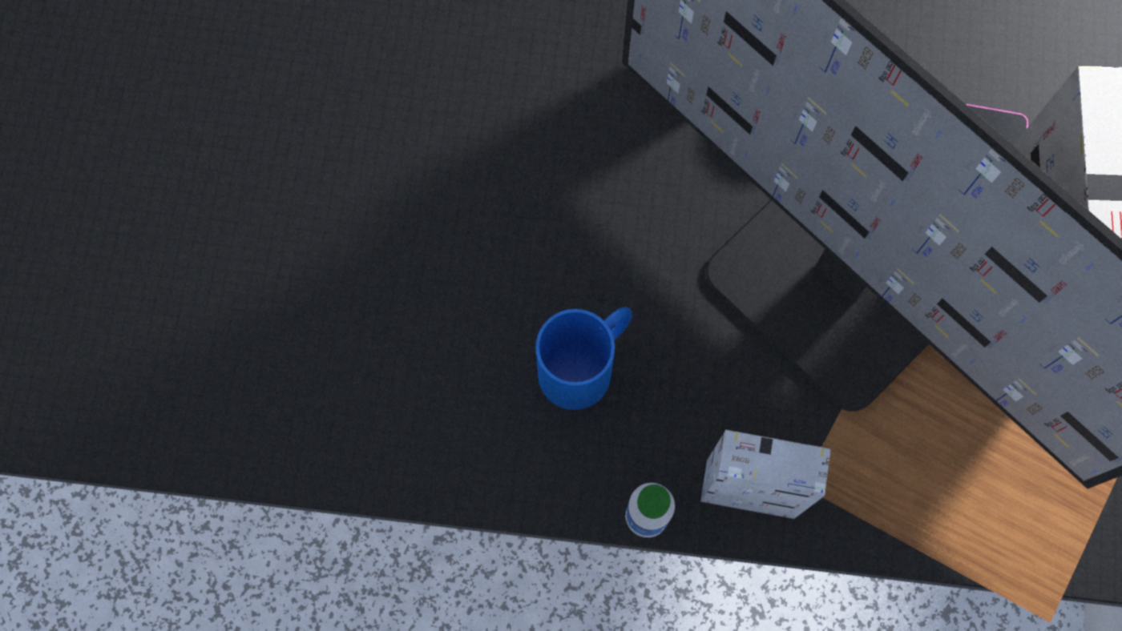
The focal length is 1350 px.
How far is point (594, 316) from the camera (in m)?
1.275
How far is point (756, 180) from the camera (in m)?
1.317
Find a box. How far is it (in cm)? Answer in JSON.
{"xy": [765, 474], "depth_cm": 118.3}
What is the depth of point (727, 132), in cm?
128.7
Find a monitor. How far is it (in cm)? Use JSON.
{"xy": [893, 220], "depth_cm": 115.0}
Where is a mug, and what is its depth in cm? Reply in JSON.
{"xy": [578, 355], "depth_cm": 137.7}
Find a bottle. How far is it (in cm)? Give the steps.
Position in the image: (649, 509)
Edge pixels: (630, 500), (669, 520)
Size in the image = sqrt((669 - 630)^2 + (520 - 500)^2) = 44 px
Real size ≈ 4.0 cm
Depth = focal length * real size / size in the image = 1350 * 4.0 / 44 = 122.7 cm
